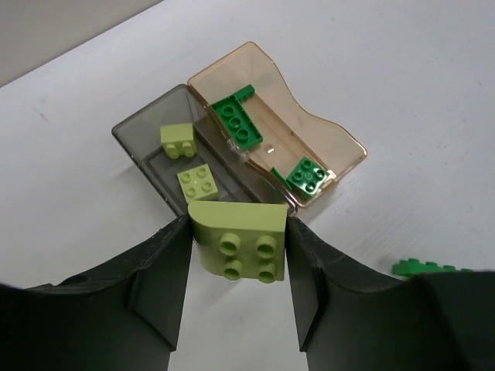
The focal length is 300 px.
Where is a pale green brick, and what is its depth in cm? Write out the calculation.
Location: (240, 236)
Edge pixels: (195, 239), (284, 244)
Apparent size = sqrt((284 - 195)**2 + (244 - 239)**2) = 89 px
True size ~ 4.1 cm
Depth = focal length * true size / apparent size = 300 * 4.1 / 89 = 13.8 cm
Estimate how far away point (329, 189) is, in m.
0.314
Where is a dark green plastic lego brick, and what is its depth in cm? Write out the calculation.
Location: (308, 177)
Edge pixels: (295, 168), (319, 188)
Apparent size = sqrt((319 - 295)**2 + (188 - 168)**2) = 31 px
True size ~ 3.0 cm
Depth = focal length * true size / apparent size = 300 * 3.0 / 31 = 29.0 cm
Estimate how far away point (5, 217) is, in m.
0.297
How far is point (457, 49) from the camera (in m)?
0.379
